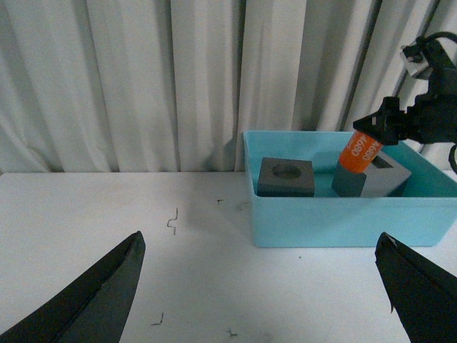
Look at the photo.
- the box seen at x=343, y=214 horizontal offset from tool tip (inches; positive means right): +6.0
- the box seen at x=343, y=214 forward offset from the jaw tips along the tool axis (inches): 9.5
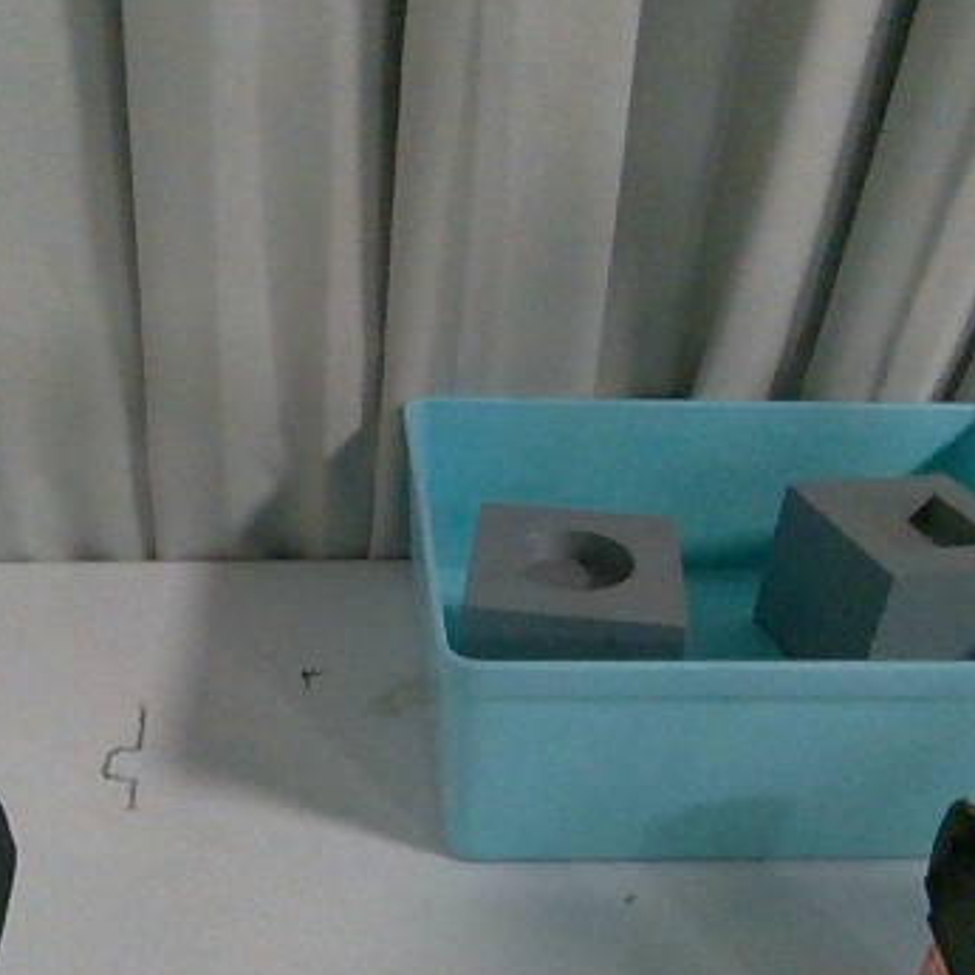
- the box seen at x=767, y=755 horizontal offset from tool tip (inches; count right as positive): +5.7
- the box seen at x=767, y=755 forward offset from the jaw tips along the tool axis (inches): 9.6
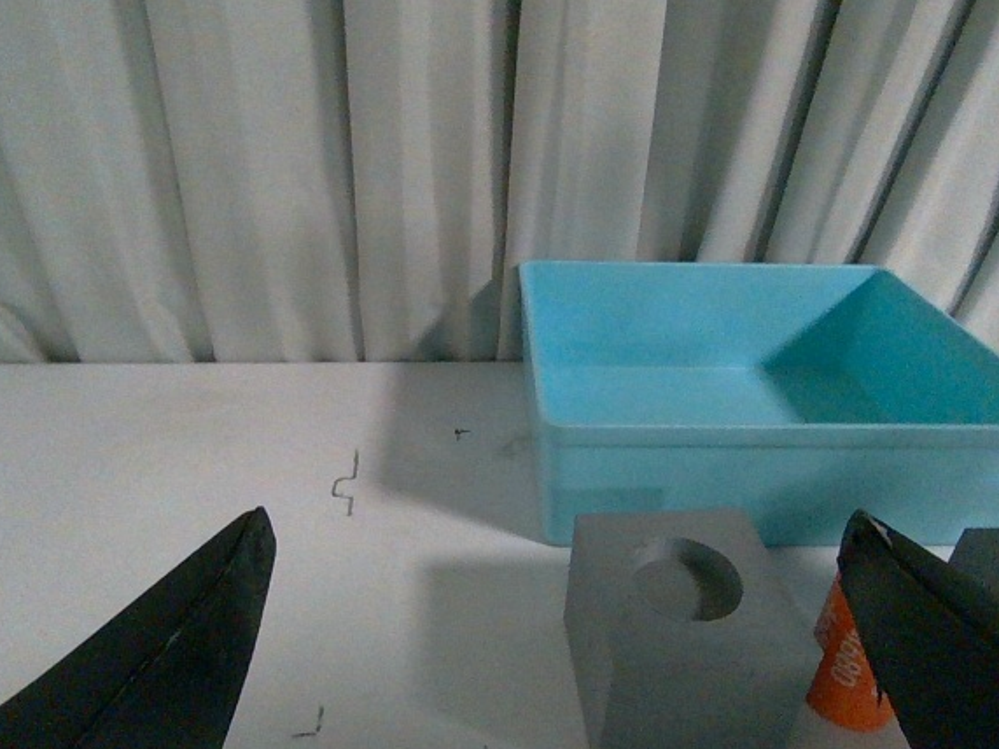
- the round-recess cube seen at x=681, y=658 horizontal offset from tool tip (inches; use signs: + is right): +2.9
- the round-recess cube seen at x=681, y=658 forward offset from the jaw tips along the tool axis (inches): 4.3
